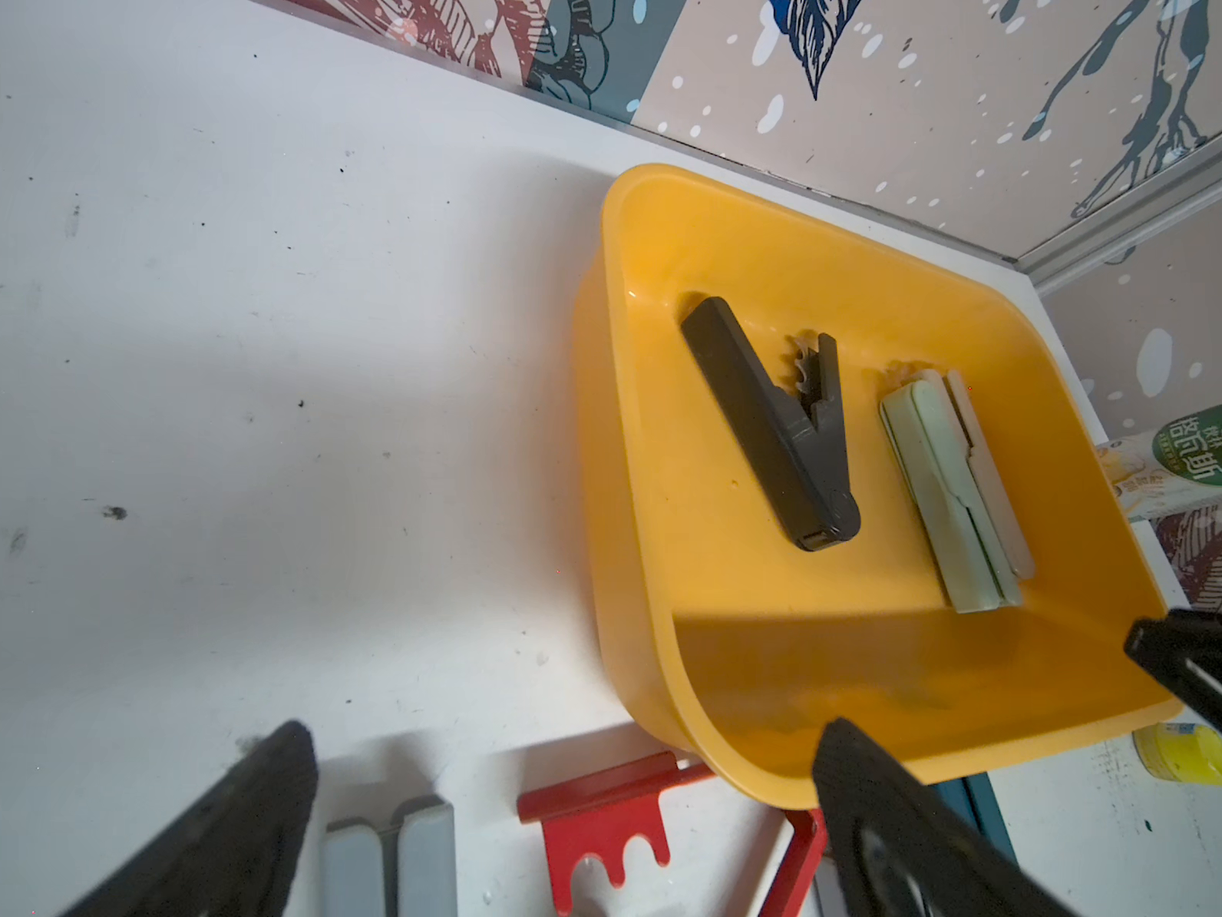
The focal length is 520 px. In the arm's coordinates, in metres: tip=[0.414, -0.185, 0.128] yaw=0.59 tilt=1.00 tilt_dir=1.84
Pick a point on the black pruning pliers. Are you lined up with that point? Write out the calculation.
Black pruning pliers: at (789, 433)
Spot straight below the gripper: (431, 733)
Error right in the image ≈ 0.167 m
Error up in the image ≈ 0.130 m
Image right, in the arm's axes = (cos(yaw), sin(yaw)) = (cos(0.59), sin(0.59)) = (0.831, 0.556)
Image up, in the arm's axes = (-sin(yaw), cos(yaw)) = (-0.556, 0.831)
Move = error right * image right + error up * image up = 0.167 * (0.831, 0.556) + 0.130 * (-0.556, 0.831) = (0.066, 0.201) m
New position = tip + move = (0.414, -0.185) + (0.066, 0.201) = (0.480, 0.016) m
Distance to move = sqrt(0.066^2 + 0.201^2) = 0.212 m
Lined up (within 0.02 m)? 0.212 >= 0.02, so no
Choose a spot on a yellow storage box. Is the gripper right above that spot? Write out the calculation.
Yellow storage box: at (758, 638)
Spot straight below the gripper: (431, 733)
Error right in the image ≈ 0.154 m
Error up in the image ≈ 0.036 m
Image right, in the arm's axes = (cos(yaw), sin(yaw)) = (cos(0.59), sin(0.59)) = (0.831, 0.556)
Image up, in the arm's axes = (-sin(yaw), cos(yaw)) = (-0.556, 0.831)
Move = error right * image right + error up * image up = 0.154 * (0.831, 0.556) + 0.036 * (-0.556, 0.831) = (0.108, 0.116) m
New position = tip + move = (0.414, -0.185) + (0.108, 0.116) = (0.522, -0.069) m
Distance to move = sqrt(0.108^2 + 0.116^2) = 0.158 m
Lined up (within 0.02 m)? 0.158 >= 0.02, so no
